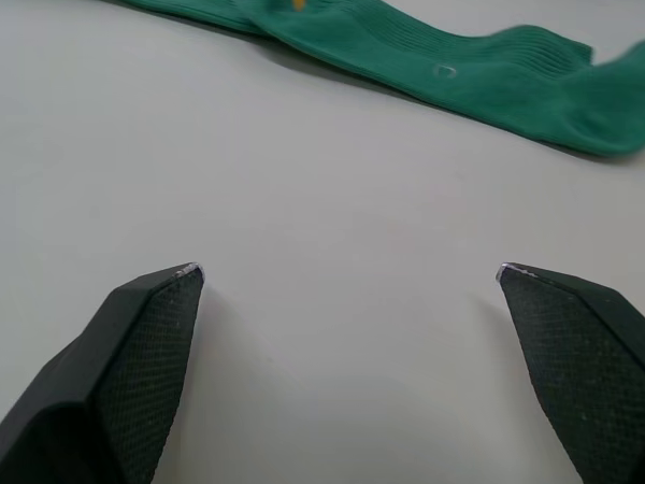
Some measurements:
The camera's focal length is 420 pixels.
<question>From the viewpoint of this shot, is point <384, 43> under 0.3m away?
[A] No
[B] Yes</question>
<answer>[B] Yes</answer>
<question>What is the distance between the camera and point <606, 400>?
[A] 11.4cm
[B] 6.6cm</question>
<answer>[B] 6.6cm</answer>
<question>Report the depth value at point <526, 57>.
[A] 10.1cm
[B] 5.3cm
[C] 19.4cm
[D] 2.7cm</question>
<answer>[C] 19.4cm</answer>
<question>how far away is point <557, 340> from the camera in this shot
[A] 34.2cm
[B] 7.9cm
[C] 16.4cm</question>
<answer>[B] 7.9cm</answer>
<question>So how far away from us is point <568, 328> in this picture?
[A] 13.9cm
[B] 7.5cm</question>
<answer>[B] 7.5cm</answer>
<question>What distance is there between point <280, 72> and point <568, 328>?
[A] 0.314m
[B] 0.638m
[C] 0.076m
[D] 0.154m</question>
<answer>[D] 0.154m</answer>
